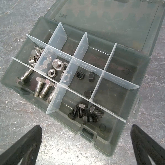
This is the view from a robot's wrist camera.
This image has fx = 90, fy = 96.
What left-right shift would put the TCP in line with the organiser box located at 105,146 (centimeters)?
4.1 centimeters to the right, roughly.
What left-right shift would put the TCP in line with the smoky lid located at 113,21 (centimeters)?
8.4 centimeters to the right, roughly.
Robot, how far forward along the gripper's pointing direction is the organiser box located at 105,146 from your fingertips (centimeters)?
About 5.0 centimeters, forward only.
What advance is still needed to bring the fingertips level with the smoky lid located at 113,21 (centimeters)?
Looks like 25.1 centimeters.
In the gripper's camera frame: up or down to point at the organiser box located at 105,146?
Nudge it down.
